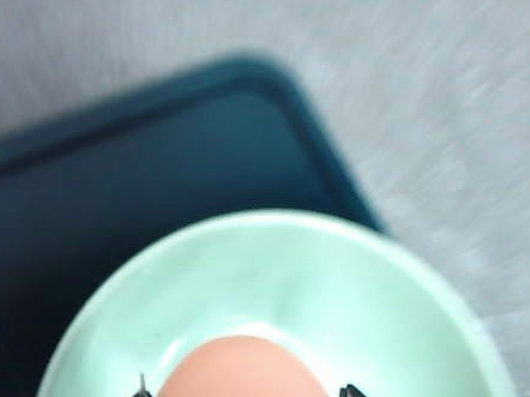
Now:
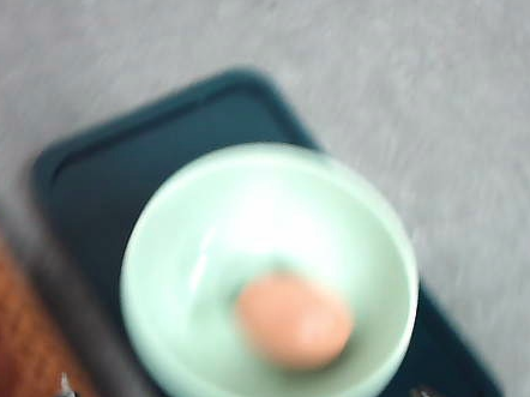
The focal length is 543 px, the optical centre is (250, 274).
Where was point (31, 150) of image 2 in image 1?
out of view
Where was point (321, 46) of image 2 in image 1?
[365, 30]
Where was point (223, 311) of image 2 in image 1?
out of view
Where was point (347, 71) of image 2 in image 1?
[398, 71]
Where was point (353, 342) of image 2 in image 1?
out of view
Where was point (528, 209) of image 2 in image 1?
out of view
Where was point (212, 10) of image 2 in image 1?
out of view
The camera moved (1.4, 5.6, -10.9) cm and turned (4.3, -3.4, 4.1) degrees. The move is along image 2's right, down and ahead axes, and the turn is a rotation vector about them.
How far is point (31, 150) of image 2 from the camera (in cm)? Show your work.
Same point in image 1: out of view, so can't triangulate
Depth ~ 32.5 cm
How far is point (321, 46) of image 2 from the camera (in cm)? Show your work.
Same point in image 1: (365, 30)
Lens distortion: small
Corrected for the turn = (365, 30) rotated by (-4.3, 3.4, -4.1) degrees = (379, 66)
Shift in x = 379 - 321 = 58 px
Pixels from centre = 379 - 250 = 129 px
Depth = (focal length * move right - pixels from centre * move ahead) / shift = (543 * 1.4 - 129 * (-10.9)) / 58 = (760.2 - (-1406.1)) / 58 = 2166.3 / 58 = 37.4 cm
